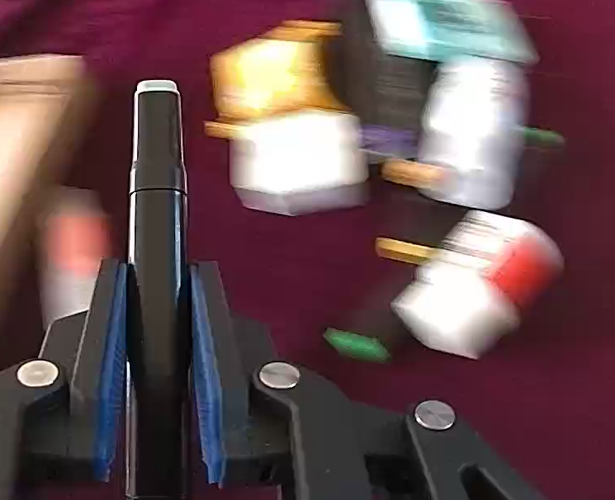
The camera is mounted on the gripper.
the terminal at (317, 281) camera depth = Not in the image
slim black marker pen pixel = (156, 238)
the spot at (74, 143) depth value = 32.7 centimeters
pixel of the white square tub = (300, 163)
